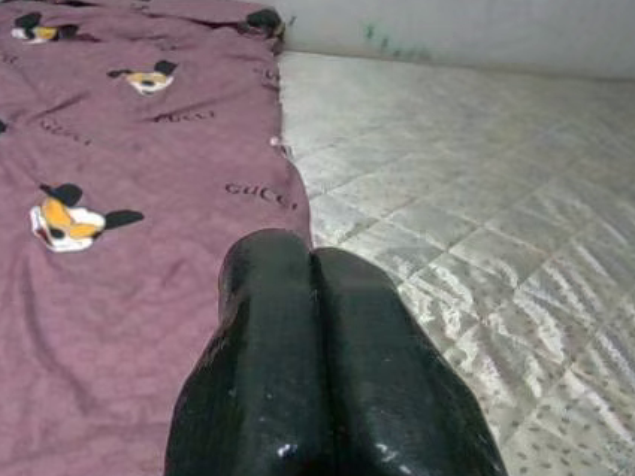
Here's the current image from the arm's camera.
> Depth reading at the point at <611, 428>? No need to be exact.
Around 585mm.
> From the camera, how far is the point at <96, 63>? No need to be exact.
I'd estimate 1078mm.
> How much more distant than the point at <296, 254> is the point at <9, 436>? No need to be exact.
My estimate is 354mm.
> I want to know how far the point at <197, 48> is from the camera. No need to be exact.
1200mm from the camera.
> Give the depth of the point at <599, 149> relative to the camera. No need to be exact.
Close to 1172mm.
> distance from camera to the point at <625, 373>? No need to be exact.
It's 653mm away.
